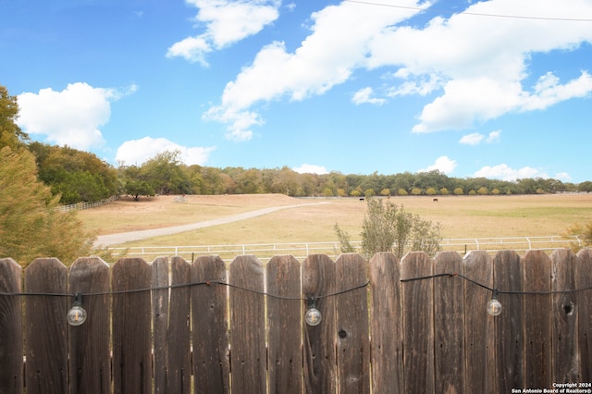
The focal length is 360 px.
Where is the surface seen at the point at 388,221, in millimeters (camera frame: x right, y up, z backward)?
(2909, -775, -11320)

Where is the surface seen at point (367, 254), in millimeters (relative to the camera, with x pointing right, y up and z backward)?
(2267, -1828, -11328)

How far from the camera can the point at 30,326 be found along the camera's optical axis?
2041 mm

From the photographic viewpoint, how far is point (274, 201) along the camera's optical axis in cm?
6919

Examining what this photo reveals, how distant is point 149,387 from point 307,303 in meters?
1.06

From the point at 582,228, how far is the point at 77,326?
15.9 meters

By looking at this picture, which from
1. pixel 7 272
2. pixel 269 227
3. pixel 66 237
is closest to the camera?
pixel 7 272

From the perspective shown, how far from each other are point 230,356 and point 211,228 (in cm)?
3187

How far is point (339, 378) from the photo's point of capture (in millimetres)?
2199

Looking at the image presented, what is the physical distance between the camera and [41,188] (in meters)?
7.03

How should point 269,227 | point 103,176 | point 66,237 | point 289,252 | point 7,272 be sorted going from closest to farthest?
1. point 7,272
2. point 66,237
3. point 289,252
4. point 269,227
5. point 103,176

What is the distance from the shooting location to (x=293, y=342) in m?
2.18

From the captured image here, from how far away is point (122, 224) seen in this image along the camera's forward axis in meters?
36.6

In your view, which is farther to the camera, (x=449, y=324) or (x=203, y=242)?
(x=203, y=242)

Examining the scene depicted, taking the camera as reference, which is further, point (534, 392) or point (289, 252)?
point (289, 252)

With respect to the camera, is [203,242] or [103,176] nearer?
[203,242]

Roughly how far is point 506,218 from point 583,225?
29.1 meters

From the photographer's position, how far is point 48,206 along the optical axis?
283 inches

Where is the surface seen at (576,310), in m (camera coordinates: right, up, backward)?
(1.96, -0.79, -2.50)

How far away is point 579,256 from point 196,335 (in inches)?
105

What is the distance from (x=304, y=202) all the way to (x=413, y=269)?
73345 mm

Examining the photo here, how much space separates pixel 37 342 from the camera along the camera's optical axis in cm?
204

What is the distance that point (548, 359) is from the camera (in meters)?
2.46
